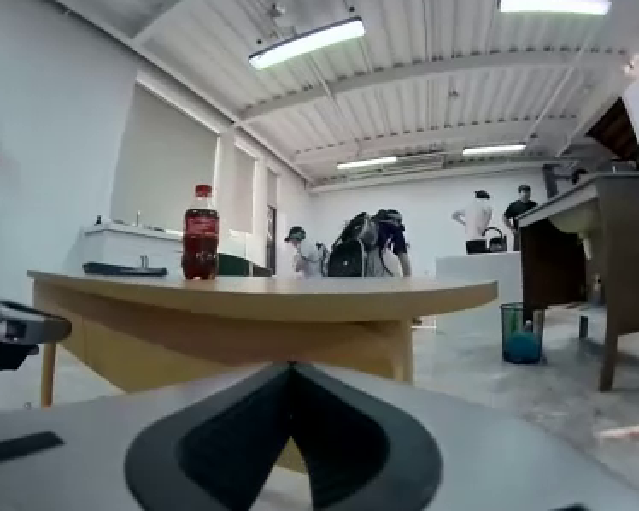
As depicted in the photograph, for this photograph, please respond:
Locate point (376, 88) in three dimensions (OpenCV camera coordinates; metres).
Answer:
(0.748, -2.062, 2.831)

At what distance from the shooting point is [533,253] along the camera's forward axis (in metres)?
1.320

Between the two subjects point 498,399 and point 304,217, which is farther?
point 304,217

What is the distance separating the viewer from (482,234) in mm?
3435

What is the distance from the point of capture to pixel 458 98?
10.611 feet

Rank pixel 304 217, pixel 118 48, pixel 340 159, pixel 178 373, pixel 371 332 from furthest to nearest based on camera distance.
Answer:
1. pixel 304 217
2. pixel 340 159
3. pixel 118 48
4. pixel 178 373
5. pixel 371 332

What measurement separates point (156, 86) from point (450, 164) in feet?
17.376

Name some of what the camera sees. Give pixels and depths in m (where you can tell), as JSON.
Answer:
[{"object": "bin", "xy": [521, 334], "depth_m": 1.103}, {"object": "dark desk", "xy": [624, 234]}]

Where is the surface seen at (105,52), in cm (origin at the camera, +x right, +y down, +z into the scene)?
(-205.0, -197.5, 157.3)

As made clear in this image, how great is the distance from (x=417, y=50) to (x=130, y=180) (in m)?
3.482

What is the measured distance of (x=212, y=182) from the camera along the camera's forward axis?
11.002 ft

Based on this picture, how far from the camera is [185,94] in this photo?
264.6cm

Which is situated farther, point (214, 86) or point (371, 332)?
point (214, 86)

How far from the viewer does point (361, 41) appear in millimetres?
2306

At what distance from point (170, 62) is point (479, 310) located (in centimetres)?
383.3

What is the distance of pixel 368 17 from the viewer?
1.977m

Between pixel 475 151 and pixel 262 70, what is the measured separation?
3744 mm

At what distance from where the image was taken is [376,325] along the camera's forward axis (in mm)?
148
